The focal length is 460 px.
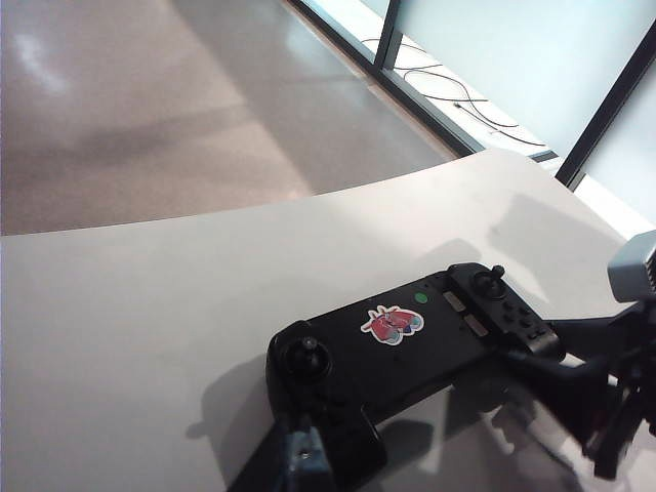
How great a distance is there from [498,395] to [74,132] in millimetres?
1600

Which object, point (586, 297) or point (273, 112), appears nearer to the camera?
point (586, 297)

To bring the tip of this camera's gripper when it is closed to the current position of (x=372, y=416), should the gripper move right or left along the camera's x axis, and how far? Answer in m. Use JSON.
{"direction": "right", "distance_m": 0.032}

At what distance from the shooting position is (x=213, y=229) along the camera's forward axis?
0.421 metres

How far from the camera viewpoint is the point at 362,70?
2321 millimetres

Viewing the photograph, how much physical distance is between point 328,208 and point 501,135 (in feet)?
5.902

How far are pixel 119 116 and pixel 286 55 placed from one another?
933mm

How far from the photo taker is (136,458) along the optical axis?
10.89 inches

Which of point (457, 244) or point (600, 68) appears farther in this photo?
point (600, 68)

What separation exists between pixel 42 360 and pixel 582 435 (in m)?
0.343

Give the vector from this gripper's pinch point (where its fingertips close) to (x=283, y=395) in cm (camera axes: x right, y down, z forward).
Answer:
(-2.4, 5.5, 19.8)

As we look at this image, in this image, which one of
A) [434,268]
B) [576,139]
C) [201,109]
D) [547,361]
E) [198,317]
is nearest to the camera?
[547,361]

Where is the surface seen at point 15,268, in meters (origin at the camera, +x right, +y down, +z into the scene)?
(-0.239, 0.015, 0.347)

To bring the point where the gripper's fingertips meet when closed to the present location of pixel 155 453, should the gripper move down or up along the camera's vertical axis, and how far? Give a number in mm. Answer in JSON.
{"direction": "down", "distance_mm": 86}

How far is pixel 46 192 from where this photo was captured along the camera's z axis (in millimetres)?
1317

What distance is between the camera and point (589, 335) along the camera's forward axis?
0.356 metres

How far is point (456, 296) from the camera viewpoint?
38.6 centimetres

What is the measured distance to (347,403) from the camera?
28.5 cm

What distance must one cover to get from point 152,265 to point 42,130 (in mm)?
1434

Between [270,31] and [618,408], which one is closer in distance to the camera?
[618,408]

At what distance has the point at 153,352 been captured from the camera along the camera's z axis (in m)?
0.325

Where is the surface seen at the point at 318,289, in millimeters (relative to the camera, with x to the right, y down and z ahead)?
(-16, 36, 398)

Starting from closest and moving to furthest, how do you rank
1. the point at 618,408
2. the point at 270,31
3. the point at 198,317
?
the point at 618,408, the point at 198,317, the point at 270,31

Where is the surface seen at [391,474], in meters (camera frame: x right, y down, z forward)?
(0.035, 0.147, 0.303)

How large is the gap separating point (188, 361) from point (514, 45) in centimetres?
165.6

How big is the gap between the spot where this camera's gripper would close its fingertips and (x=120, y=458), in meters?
0.232

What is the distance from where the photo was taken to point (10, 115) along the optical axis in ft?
4.994
